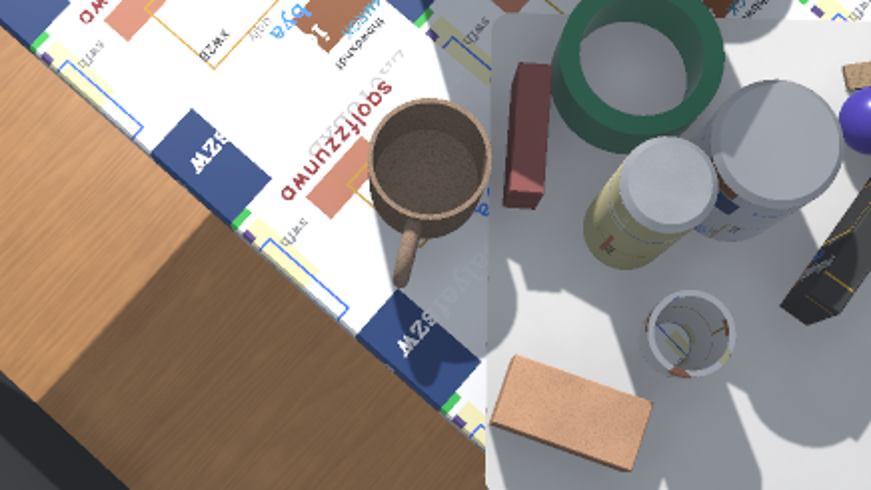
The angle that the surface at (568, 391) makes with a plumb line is 90°.
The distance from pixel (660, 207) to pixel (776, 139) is 9cm.
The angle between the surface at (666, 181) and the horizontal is 0°.
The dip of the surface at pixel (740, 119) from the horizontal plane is 0°.
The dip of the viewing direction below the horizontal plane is 80°.
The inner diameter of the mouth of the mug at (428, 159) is 7cm.
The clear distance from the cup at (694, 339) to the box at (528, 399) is 2cm.
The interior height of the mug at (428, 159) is 6cm.
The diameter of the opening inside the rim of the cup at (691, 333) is 4cm.
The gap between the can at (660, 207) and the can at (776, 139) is 1cm.
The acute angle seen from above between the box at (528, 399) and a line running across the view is 19°.
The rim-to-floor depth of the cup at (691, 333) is 6cm.
